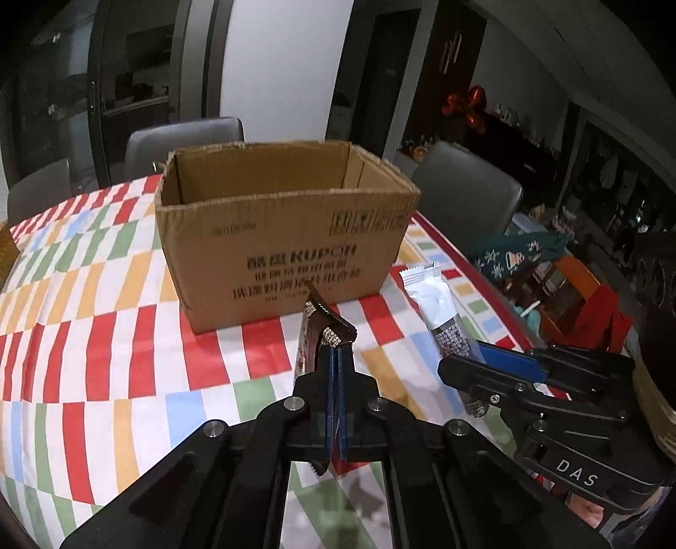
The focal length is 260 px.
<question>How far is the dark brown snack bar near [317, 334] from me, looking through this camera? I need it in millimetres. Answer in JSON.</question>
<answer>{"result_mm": 137}</answer>
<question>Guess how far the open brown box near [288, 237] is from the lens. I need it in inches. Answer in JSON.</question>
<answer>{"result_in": 8.1}</answer>
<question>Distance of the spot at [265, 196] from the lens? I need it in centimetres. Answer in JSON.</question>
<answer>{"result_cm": 17.3}</answer>
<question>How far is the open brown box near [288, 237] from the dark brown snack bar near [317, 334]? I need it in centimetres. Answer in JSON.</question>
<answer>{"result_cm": 9.8}</answer>
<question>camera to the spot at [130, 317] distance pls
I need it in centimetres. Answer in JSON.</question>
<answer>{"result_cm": 23.4}</answer>
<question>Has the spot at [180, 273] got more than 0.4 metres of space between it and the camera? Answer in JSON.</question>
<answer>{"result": false}</answer>
